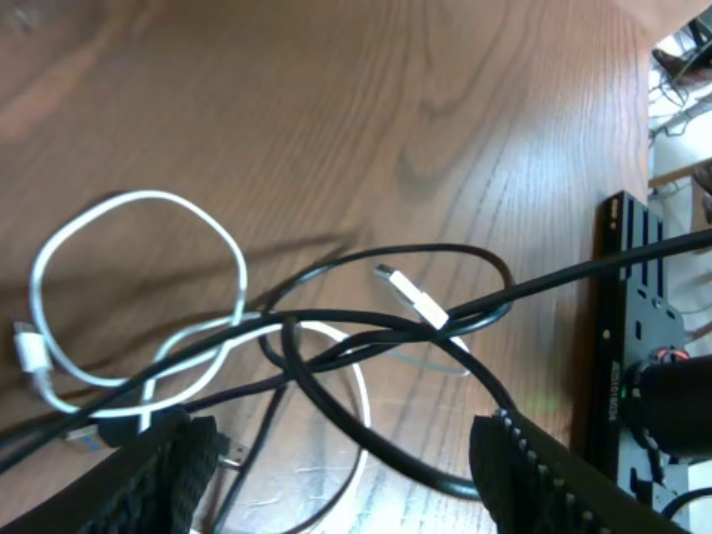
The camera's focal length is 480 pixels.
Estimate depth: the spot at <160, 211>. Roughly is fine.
25 cm
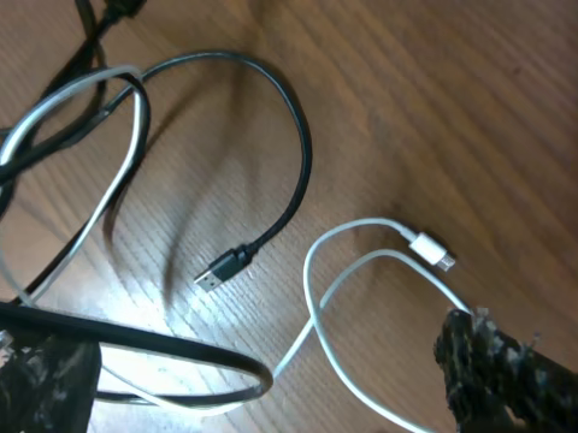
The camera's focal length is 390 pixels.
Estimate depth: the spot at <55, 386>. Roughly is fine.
7 cm
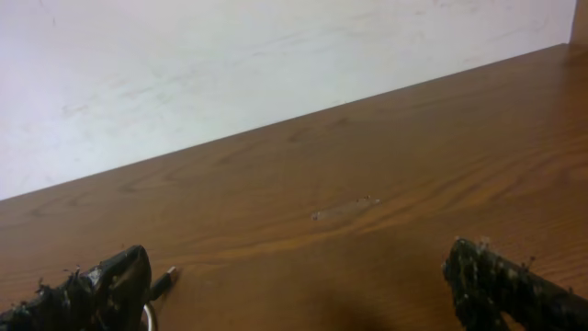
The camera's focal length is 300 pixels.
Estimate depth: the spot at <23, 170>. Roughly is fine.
66 cm
